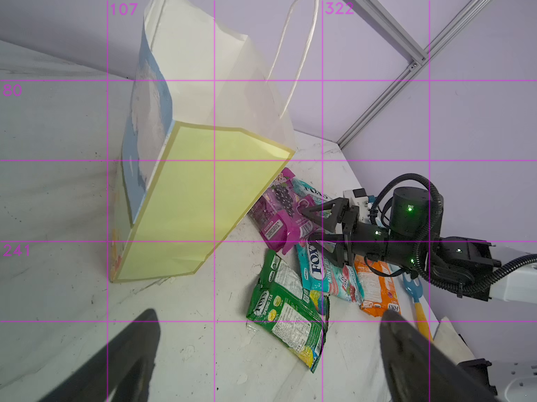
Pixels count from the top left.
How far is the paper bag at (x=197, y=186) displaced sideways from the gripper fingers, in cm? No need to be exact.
7 cm to the left
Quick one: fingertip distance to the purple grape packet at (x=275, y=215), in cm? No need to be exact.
36 cm
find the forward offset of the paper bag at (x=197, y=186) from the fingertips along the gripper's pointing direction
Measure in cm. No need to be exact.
12 cm
